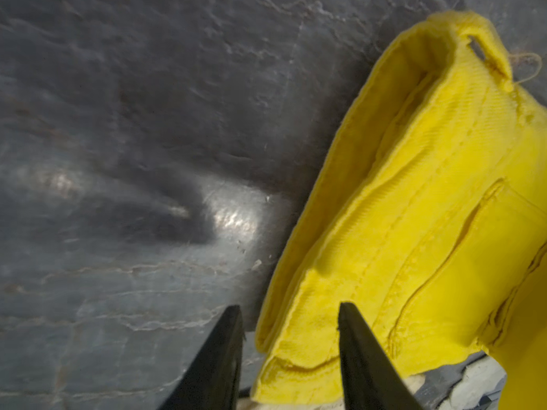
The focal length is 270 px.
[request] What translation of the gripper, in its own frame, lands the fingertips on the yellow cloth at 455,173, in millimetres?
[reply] 70 millimetres right / 39 millimetres up / 33 millimetres forward
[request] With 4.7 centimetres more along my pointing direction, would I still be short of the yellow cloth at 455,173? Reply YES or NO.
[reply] NO
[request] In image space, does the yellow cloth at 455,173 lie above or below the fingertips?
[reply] above
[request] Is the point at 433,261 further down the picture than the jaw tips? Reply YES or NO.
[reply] NO
